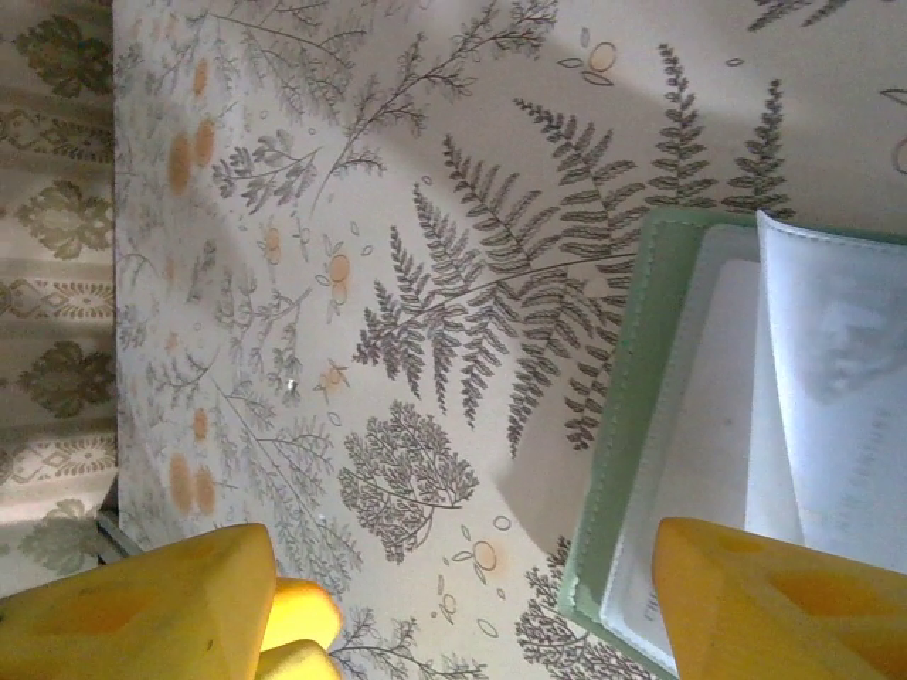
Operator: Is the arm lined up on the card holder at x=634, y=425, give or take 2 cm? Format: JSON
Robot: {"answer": false}
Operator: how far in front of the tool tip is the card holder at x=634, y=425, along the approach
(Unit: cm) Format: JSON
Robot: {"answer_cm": 4.1}
